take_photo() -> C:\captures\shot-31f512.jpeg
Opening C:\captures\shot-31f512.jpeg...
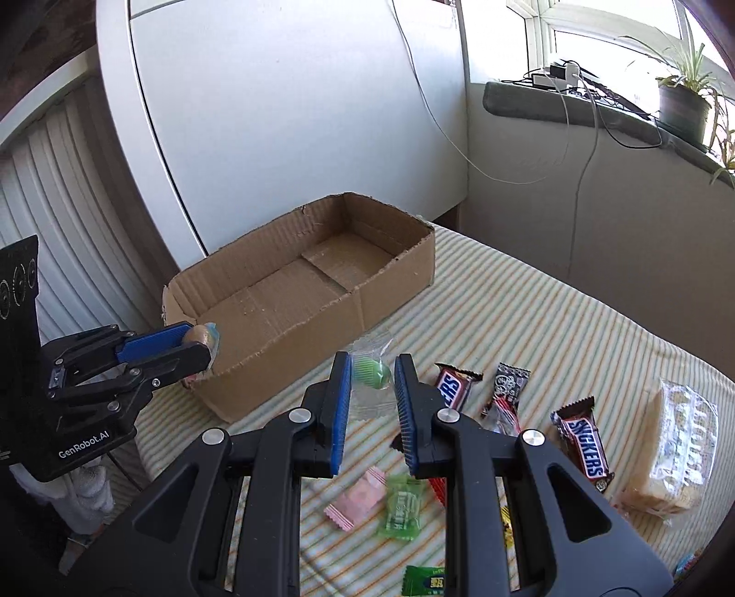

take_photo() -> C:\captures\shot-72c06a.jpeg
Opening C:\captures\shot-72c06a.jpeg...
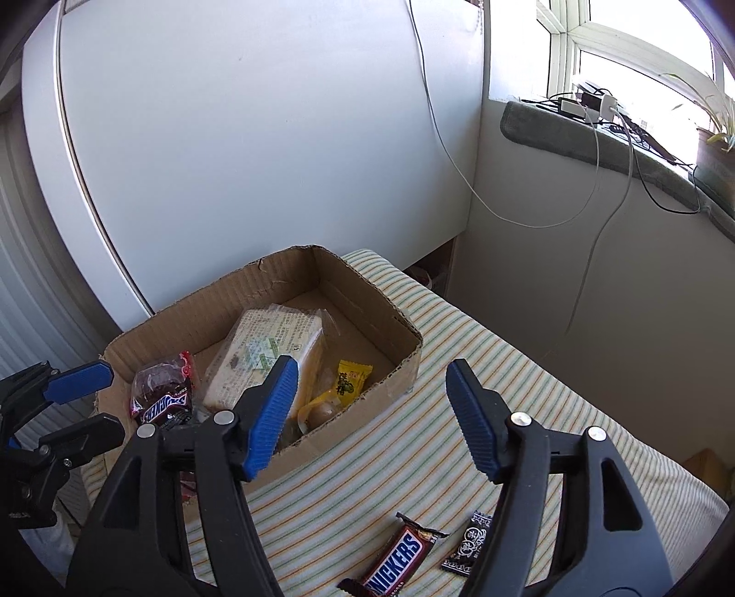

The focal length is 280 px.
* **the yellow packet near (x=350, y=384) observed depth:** 21 centimetres
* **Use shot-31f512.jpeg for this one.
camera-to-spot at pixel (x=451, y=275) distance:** 30 centimetres
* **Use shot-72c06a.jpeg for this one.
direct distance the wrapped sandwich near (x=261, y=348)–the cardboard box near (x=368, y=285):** 10 centimetres
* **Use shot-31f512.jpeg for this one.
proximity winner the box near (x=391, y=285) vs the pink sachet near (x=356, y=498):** the pink sachet
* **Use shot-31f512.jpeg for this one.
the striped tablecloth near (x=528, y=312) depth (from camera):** 24 centimetres
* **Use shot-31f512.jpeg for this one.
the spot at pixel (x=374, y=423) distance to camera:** 19 centimetres
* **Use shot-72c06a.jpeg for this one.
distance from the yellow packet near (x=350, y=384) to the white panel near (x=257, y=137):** 24 centimetres
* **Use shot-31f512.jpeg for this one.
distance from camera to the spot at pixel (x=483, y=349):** 23 centimetres
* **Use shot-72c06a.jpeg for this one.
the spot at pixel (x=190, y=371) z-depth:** 22 centimetres
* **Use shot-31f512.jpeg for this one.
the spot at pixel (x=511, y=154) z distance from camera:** 52 centimetres
